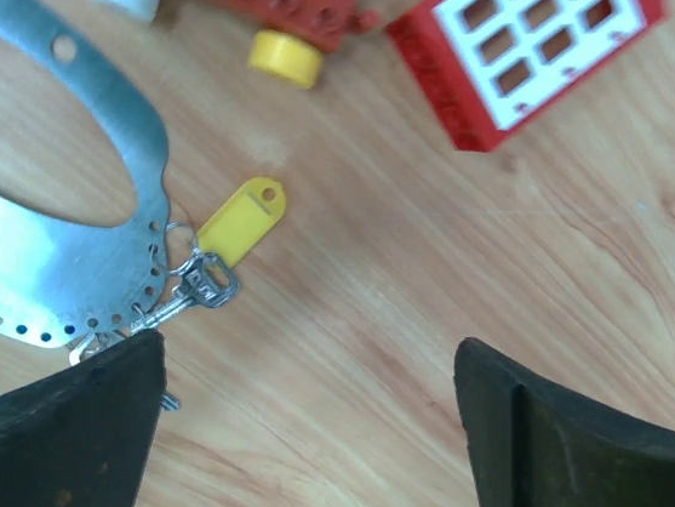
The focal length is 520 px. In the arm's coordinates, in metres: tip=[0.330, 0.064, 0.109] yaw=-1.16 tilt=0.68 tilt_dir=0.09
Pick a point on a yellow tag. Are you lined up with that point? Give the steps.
Yellow tag: pixel (240, 223)
Spot straight below the gripper: (267, 274)
Gap right in the picture ≈ -0.012 m
Gap up in the picture ≈ 0.024 m
Picture right, in the arm's axes = (cos(yaw), sin(yaw)) = (cos(-1.16), sin(-1.16)) = (0.399, -0.917)
Picture up, in the arm's axes = (-sin(yaw), cos(yaw)) = (0.917, 0.399)
Move = gap right × picture right + gap up × picture up = -0.012 × (0.399, -0.917) + 0.024 × (0.917, 0.399) = (0.017, 0.021) m
Goal = tip + move = (0.330, 0.064) + (0.017, 0.021) = (0.347, 0.085) m
Distance to move = √(0.017² + 0.021²) = 0.027 m
Lined up (within 0.02 m)? 0.027 ≥ 0.02, so no
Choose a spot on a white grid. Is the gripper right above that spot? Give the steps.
White grid: pixel (530, 56)
Spot straight below the gripper: (267, 274)
Gap right in the picture ≈ 0.102 m
Gap up in the picture ≈ 0.091 m
Picture right, in the arm's axes = (cos(yaw), sin(yaw)) = (cos(-1.16), sin(-1.16)) = (0.399, -0.917)
Picture up, in the arm's axes = (-sin(yaw), cos(yaw)) = (0.917, 0.399)
Move = gap right × picture right + gap up × picture up = 0.102 × (0.399, -0.917) + 0.091 × (0.917, 0.399) = (0.124, -0.057) m
Goal = tip + move = (0.330, 0.064) + (0.124, -0.057) = (0.454, 0.007) m
Distance to move = √(0.124² + (-0.057)²) = 0.136 m
Lined up (within 0.02 m)? 0.136 ≥ 0.02, so no
